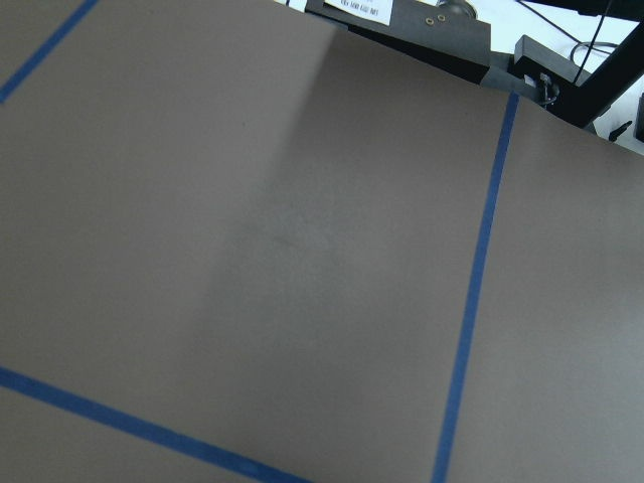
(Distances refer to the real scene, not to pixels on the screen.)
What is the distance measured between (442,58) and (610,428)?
1.367ft

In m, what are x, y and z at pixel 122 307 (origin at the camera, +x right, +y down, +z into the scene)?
(-0.135, 0.045, 0.312)

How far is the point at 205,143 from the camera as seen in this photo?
0.379 metres

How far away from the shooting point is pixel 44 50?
0.382 metres

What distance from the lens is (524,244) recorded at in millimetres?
408

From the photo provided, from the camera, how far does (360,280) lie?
35.9 centimetres

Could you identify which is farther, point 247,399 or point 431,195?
point 431,195

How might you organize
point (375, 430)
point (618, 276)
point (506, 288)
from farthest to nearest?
point (618, 276)
point (506, 288)
point (375, 430)

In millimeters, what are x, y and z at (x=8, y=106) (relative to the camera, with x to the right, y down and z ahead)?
(-241, -102, 355)

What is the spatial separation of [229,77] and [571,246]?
34.0 cm

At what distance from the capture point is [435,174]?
0.418 metres

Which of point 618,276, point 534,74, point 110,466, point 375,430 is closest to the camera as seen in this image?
point 110,466

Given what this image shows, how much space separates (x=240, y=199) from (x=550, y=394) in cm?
28.1

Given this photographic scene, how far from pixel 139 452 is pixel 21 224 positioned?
17.4cm

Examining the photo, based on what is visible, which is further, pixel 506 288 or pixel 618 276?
pixel 618 276

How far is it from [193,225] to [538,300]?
0.936 feet

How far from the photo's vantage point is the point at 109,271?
0.320 m

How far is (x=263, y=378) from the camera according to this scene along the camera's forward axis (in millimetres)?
313

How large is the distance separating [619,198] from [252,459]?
0.415 metres

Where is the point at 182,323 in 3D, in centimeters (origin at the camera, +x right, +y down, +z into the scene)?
(-9.6, 5.7, 31.6)

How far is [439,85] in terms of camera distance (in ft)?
1.529

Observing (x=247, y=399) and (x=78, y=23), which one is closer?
(x=247, y=399)

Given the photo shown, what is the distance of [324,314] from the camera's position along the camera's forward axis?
0.341 metres
